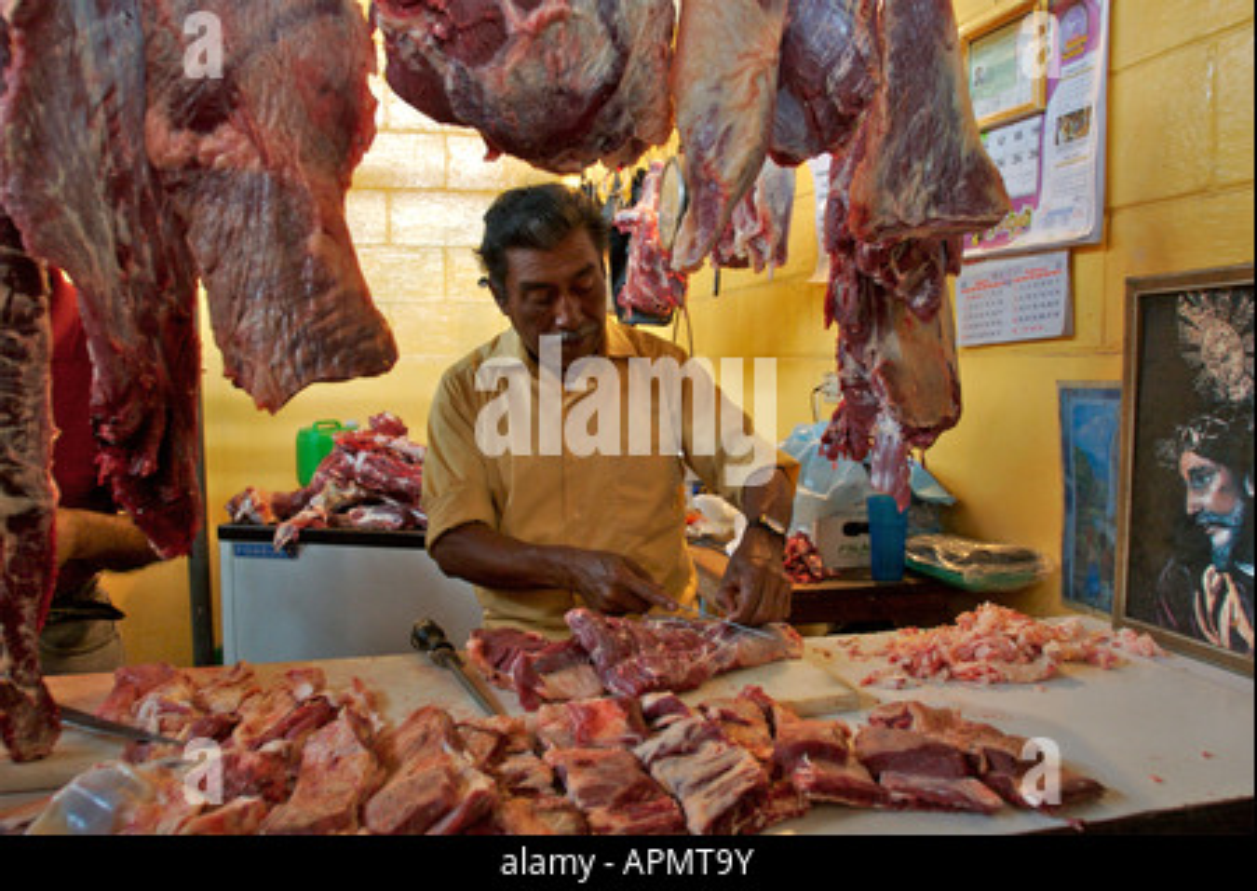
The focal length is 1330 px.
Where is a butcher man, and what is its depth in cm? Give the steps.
Position in the image: (582, 448)
Opposite edges: (487, 213), (666, 610)
Size in pixels = √((666 - 487)² + (610 - 213)²) = 435 px
Physical size ≈ 81.0 cm
Depth = focal length × physical size / size in pixels = 1330 × 81.0 / 435 = 247.7 cm
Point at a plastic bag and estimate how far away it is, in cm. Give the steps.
Position in the image: (976, 562)
Opposite edges: (906, 554), (1051, 571)
Size in pixels = √((1051 - 906)² + (571 - 554)²) = 146 px
Physical size ≈ 24.8 cm
Depth = focal length × physical size / size in pixels = 1330 × 24.8 / 146 = 225.9 cm
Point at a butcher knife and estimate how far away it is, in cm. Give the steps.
Position in the image: (110, 727)
Opposite edges: (57, 708), (182, 744)
Size in pixels = √((182 - 57)² + (744 - 708)²) = 130 px
Physical size ≈ 16.6 cm
Depth = focal length × physical size / size in pixels = 1330 × 16.6 / 130 = 169.8 cm
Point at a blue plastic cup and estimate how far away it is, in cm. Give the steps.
Position in the image: (886, 537)
Opposite edges: (884, 495), (889, 579)
Size in pixels = √((889 - 884)² + (579 - 495)²) = 84 px
Physical size ≈ 15.6 cm
Depth = focal length × physical size / size in pixels = 1330 × 15.6 / 84 = 247.0 cm
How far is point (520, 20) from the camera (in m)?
1.512
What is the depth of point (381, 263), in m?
4.237
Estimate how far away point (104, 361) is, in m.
1.488
